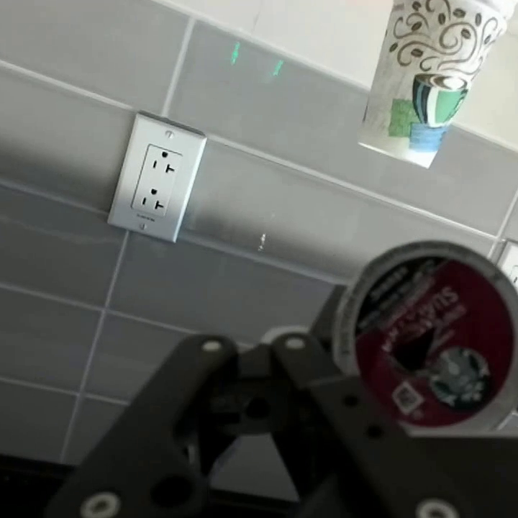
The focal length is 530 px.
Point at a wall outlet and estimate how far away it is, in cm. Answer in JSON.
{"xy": [157, 177], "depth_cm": 52.6}
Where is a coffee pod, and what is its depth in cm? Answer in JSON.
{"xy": [465, 316], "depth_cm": 13.6}
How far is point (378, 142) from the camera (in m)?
0.40
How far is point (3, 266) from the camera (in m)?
0.52
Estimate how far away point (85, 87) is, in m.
0.49
